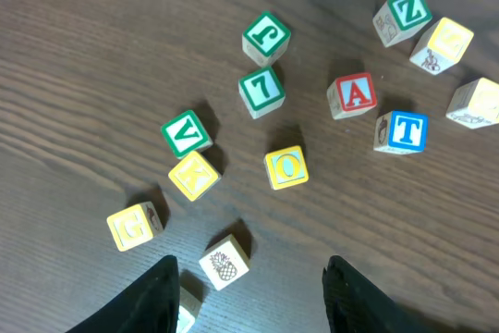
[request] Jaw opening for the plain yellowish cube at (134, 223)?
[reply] 3.8 cm
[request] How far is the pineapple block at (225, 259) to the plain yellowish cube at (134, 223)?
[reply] 7.8 cm
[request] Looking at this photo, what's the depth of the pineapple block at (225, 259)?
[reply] 23.8 cm
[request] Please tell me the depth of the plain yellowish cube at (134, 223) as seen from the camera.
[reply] 24.0 cm
